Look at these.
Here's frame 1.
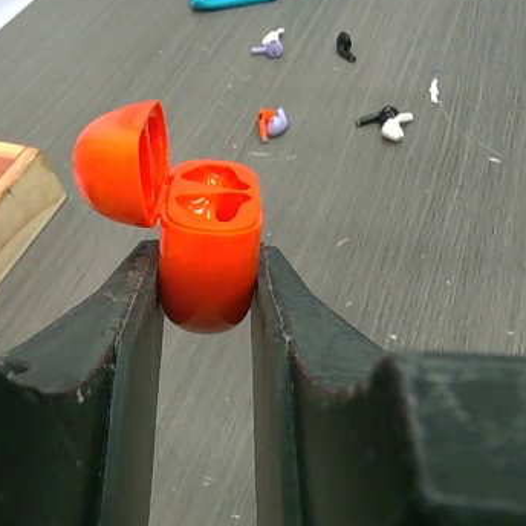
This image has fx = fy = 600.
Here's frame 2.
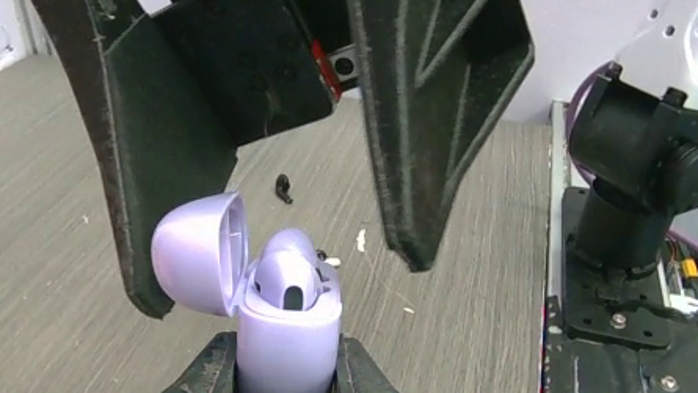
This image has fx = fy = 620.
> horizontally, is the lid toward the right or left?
Left
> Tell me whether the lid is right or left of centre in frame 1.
Left
